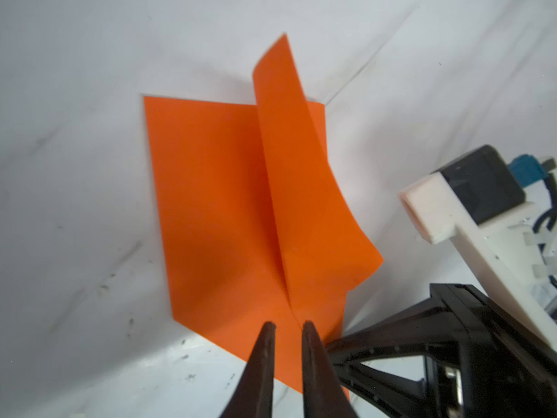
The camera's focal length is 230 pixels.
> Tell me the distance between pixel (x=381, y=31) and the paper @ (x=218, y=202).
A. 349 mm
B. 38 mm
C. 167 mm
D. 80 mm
C. 167 mm
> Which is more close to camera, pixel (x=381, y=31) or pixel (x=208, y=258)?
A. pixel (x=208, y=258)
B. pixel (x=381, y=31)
A. pixel (x=208, y=258)
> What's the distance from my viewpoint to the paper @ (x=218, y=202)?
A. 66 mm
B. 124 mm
B. 124 mm
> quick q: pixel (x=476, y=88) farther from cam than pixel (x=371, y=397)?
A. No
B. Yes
B. Yes
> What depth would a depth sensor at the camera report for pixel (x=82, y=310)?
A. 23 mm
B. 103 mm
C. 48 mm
B. 103 mm
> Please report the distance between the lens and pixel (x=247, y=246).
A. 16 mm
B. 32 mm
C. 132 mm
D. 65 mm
C. 132 mm
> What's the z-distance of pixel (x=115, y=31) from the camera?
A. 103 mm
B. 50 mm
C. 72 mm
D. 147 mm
A. 103 mm
